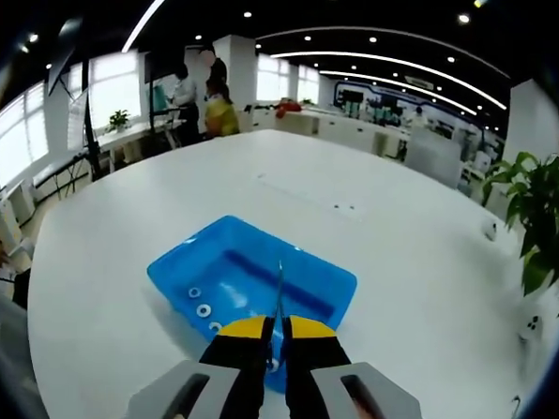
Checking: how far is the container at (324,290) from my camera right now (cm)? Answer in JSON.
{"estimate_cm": 19}
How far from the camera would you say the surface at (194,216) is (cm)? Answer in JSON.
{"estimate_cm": 32}
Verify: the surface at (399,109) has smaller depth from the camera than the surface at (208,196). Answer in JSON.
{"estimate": false}
